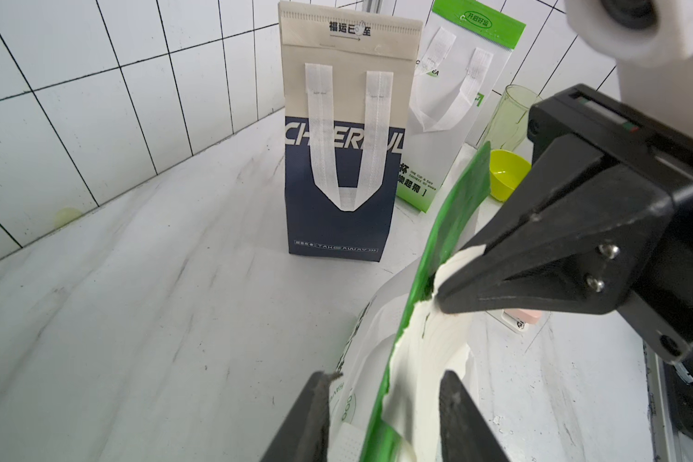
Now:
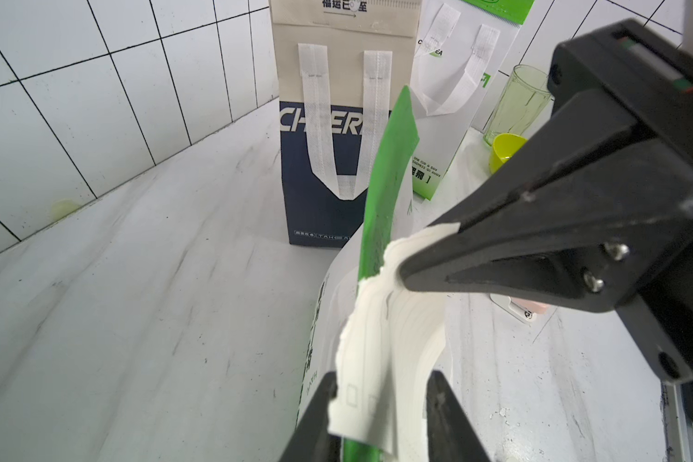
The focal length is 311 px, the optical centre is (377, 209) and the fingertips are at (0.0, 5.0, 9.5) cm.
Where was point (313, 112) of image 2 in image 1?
[317, 127]
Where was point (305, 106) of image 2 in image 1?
[309, 121]
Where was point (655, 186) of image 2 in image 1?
[628, 196]
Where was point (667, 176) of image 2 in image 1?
[634, 189]
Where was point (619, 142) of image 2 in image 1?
[594, 169]
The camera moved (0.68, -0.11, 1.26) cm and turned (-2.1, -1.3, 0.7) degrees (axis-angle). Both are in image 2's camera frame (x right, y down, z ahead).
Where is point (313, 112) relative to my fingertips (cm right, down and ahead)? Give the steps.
Match in image 1: (317, 127)
Lens distortion: small
Without the rotation = (317, 127) rotated by (2.1, 1.3, -0.7) degrees = (323, 116)
Shift in x = 323 - 313 = 10 px
Pixels from centre = 323 - 377 = -54 px
Depth = (focal length * move right - pixels from centre * move ahead) / shift = (311 * 0.68 - (-54) * 1.26) / 10 = (211.48 - (-68.04)) / 10 = 279.52 / 10 = 28.0 cm
Right of the camera ≈ -5.8 cm
Down from the camera ≈ -8.1 cm
From the fingertips = (right, down, depth) - fingertips = (-5.8, -8.1, 28.0) - (0.0, 5.0, 9.5) = (-5.8, -13.1, 18.5) cm
Would the fingertips close on that exact spot? no
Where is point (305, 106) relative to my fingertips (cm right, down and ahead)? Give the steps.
Match in image 1: (309, 121)
Lens distortion: small
Without the rotation = (309, 121) rotated by (2.1, 1.3, -0.7) degrees = (315, 110)
Shift in x = 315 - 305 = 10 px
Pixels from centre = 315 - 377 = -62 px
Depth = (focal length * move right - pixels from centre * move ahead) / shift = (311 * 0.68 - (-62) * 1.26) / 10 = (211.48 - (-78.12)) / 10 = 289.6 / 10 = 29.0 cm
Right of the camera ≈ -6.7 cm
Down from the camera ≈ -8.9 cm
From the fingertips = (right, down, depth) - fingertips = (-6.7, -8.9, 29.0) - (0.0, 5.0, 9.5) = (-6.7, -13.9, 19.5) cm
Would the fingertips close on that exact spot? no
